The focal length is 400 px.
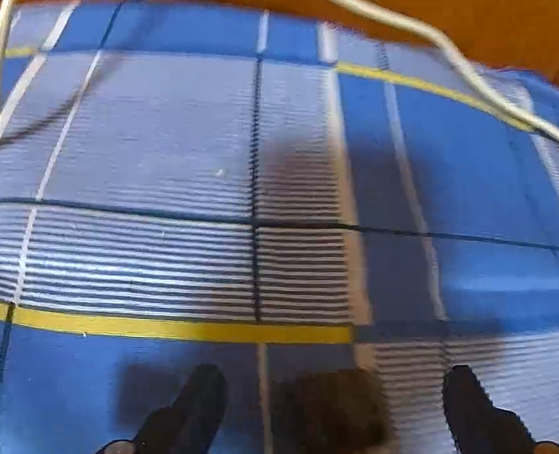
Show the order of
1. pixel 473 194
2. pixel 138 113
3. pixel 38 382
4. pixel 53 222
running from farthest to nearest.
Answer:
1. pixel 473 194
2. pixel 138 113
3. pixel 53 222
4. pixel 38 382

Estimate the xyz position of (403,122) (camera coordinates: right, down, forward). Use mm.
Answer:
(68, -60, 215)

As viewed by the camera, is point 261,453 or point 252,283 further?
point 252,283

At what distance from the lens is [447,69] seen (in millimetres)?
254

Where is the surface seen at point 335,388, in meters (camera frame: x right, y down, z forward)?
(0.015, 0.046, 0.108)

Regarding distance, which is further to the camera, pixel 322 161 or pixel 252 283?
pixel 322 161

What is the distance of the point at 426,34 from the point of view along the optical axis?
0.228 m

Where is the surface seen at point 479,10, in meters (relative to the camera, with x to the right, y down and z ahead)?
(0.151, -0.179, 0.260)

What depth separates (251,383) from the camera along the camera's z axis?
0.433 feet

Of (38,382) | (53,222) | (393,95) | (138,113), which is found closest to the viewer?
(38,382)

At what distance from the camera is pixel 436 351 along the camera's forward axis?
0.496ft

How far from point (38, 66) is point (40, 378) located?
0.554 ft

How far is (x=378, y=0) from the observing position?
0.864 ft

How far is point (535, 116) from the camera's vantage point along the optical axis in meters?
0.252

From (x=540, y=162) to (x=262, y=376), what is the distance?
24.0 cm

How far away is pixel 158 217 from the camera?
157 mm

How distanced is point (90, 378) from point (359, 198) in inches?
5.33

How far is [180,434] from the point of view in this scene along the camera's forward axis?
0.259 ft

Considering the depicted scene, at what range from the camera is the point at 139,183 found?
6.41 inches

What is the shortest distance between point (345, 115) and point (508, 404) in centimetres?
16.5

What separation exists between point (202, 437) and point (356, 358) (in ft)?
0.242

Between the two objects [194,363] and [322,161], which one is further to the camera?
[322,161]

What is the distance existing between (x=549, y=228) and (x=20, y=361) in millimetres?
275
